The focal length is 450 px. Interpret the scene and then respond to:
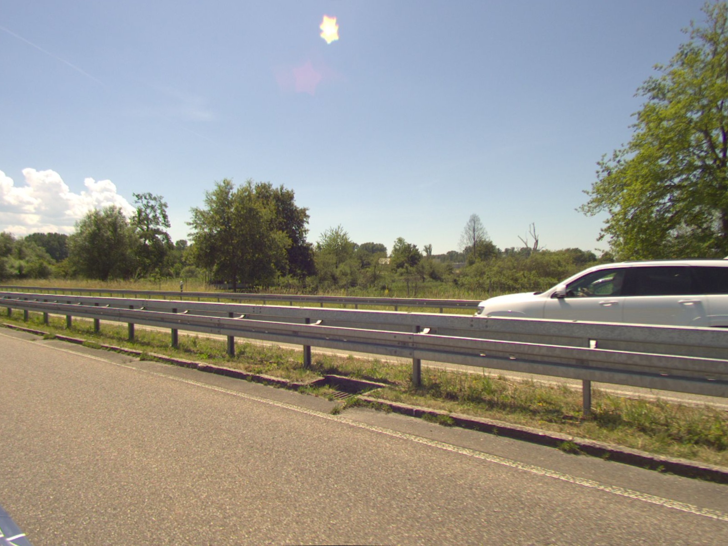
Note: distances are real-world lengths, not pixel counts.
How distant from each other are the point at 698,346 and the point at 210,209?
37.2 m

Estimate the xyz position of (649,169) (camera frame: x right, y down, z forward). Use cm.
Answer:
(1263, -448, 2096)

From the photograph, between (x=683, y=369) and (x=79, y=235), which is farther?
(x=79, y=235)

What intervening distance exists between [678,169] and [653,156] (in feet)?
4.16

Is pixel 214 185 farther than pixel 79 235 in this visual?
No

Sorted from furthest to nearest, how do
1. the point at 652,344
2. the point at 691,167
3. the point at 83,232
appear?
the point at 83,232 → the point at 691,167 → the point at 652,344

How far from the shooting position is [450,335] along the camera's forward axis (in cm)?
528

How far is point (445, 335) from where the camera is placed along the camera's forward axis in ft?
19.8

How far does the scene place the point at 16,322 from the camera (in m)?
14.1

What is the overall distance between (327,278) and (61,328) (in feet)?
155

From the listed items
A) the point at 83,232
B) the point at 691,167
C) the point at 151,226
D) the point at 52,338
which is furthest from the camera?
the point at 151,226

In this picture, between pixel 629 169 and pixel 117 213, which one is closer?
pixel 629 169

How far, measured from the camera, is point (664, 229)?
24.2 m

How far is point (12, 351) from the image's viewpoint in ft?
30.1

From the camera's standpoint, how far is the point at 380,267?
6530cm

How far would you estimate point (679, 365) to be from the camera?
4086 mm

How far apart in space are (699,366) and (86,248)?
66.5m

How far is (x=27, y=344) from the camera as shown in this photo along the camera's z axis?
1005cm

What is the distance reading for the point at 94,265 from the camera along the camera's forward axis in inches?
2321

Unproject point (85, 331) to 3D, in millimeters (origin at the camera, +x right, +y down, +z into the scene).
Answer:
(-7634, 1560, 11996)

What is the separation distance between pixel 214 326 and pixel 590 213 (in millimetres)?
21205

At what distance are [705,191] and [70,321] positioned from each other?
85.0 feet

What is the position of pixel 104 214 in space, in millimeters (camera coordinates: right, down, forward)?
(-36184, -7908, 61144)
